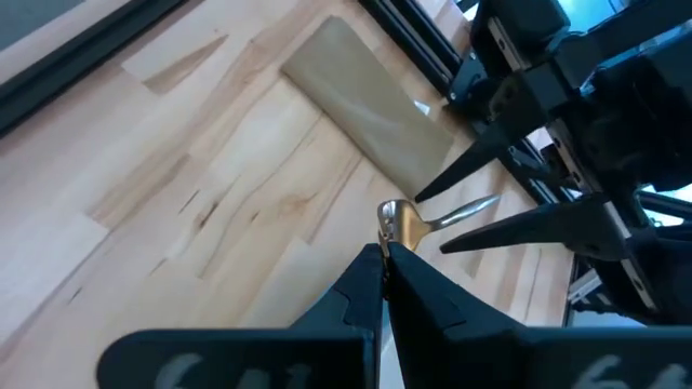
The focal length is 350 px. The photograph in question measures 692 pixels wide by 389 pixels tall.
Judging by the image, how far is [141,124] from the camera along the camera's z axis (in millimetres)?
304

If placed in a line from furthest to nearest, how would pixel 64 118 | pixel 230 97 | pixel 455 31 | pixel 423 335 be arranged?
pixel 455 31
pixel 230 97
pixel 64 118
pixel 423 335

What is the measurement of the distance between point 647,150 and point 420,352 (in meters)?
0.16

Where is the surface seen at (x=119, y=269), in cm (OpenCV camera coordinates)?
(-18.2, 5.6, 27.6)

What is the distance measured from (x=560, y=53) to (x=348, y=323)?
0.17 meters

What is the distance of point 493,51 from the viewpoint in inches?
8.21

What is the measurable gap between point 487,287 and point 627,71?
41.0 cm

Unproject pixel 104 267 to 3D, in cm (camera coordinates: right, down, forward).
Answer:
(-19.1, 5.4, 27.1)

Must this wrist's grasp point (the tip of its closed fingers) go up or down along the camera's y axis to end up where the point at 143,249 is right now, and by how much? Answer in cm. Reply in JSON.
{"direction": "down", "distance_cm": 2.2}

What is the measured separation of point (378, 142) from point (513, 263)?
1.016 feet

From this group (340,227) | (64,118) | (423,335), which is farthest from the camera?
(340,227)

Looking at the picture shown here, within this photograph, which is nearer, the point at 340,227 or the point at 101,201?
the point at 101,201

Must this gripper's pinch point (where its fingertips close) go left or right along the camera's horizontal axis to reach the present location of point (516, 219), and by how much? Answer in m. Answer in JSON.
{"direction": "right", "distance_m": 0.076}

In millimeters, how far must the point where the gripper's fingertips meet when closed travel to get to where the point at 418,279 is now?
31

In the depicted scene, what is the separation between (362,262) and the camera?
90 mm

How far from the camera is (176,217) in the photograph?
12.04 inches

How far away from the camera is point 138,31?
0.31 m

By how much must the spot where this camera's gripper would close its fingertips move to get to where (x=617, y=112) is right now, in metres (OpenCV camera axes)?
(0.115, -0.059, 0.052)

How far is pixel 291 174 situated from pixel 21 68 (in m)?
0.23

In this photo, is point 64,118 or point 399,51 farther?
point 399,51

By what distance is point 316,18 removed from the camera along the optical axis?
1.423 ft

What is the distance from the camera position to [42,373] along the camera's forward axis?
0.24 m

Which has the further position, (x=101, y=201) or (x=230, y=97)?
(x=230, y=97)

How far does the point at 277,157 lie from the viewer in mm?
370

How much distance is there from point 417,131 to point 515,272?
282mm

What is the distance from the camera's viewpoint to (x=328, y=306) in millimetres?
66

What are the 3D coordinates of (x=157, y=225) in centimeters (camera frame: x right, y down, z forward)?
(-16.3, 2.3, 29.6)
